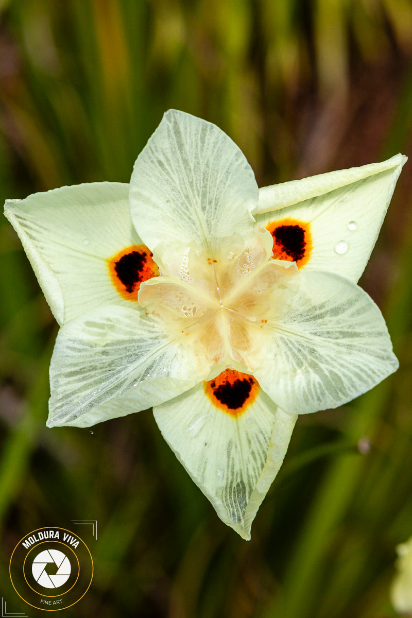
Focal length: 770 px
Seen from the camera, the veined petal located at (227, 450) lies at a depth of 11.2 centimeters.
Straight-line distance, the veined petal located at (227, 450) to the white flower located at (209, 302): 2.3 centimeters.
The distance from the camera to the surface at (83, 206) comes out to 11.2 centimeters.
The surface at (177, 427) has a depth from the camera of 11.2 centimeters.
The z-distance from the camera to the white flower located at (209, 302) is 11.7 centimeters.
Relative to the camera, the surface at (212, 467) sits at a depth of 11.1 centimeters.
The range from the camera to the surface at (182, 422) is 11.2 centimeters.
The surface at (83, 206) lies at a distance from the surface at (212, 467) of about 4.2 centimeters.
